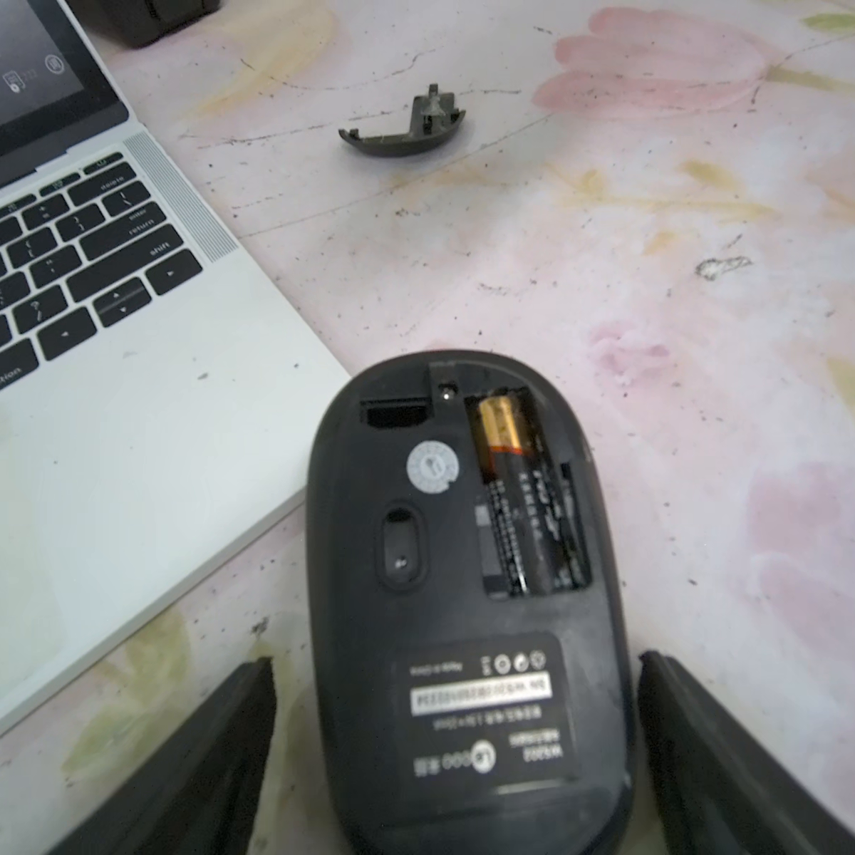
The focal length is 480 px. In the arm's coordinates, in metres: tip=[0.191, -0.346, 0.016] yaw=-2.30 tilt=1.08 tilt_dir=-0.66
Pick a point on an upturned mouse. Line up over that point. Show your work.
Upturned mouse: at (461, 576)
Where the gripper would land: (456, 687)
Error right in the image ≈ 0.003 m
Error up in the image ≈ 0.015 m
Image right, in the arm's axes = (cos(yaw), sin(yaw)) = (cos(-2.30), sin(-2.30)) = (-0.666, -0.746)
Image up, in the arm's axes = (-sin(yaw), cos(yaw)) = (0.746, -0.666)
Move = error right × image right + error up × image up = 0.003 × (-0.666, -0.746) + 0.015 × (0.746, -0.666) = (0.009, -0.012) m
New position = tip + move = (0.191, -0.346) + (0.009, -0.012) = (0.200, -0.358) m
Distance to move = √(0.009² + (-0.012)²) = 0.015 m
Already lined up (within 0.02 m)? 0.015 < 0.02, so yes
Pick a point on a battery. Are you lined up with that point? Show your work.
Battery: at (521, 504)
Where the gripper would land: (456, 687)
Error right in the image ≈ 0.016 m
Error up in the image ≈ 0.027 m
Image right, in the arm's axes = (cos(yaw), sin(yaw)) = (cos(-2.30), sin(-2.30)) = (-0.666, -0.746)
Image up, in the arm's axes = (-sin(yaw), cos(yaw)) = (0.746, -0.666)
Move = error right × image right + error up × image up = 0.016 × (-0.666, -0.746) + 0.027 × (0.746, -0.666) = (0.009, -0.030) m
New position = tip + move = (0.191, -0.346) + (0.009, -0.030) = (0.200, -0.376) m
Distance to move = √(0.009² + (-0.030)²) = 0.031 m
Lined up (within 0.02 m)? 0.031 ≥ 0.02, so no
